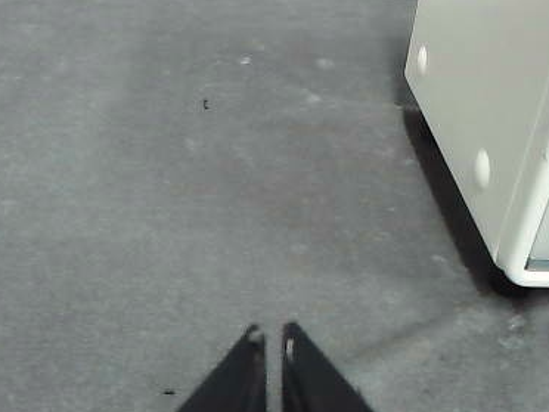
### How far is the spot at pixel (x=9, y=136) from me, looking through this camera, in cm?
40.9 centimeters

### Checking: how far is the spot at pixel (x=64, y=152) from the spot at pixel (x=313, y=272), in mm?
175 millimeters

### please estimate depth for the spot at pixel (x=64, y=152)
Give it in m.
0.398 meters

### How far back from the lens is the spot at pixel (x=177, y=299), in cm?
30.1 centimeters

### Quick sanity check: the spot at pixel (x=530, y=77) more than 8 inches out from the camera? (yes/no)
yes

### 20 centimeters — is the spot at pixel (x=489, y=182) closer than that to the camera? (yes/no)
no

